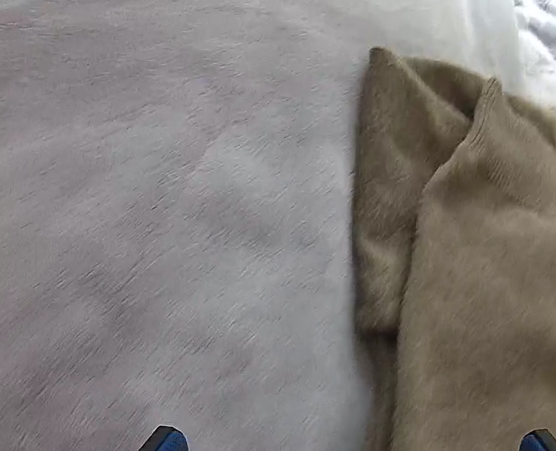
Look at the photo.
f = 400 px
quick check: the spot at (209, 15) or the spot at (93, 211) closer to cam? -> spot at (93, 211)
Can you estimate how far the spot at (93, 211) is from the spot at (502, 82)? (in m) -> 0.283
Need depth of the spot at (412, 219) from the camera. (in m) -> 0.182
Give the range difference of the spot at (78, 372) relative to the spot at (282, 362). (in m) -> -0.027
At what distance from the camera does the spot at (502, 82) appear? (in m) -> 0.258
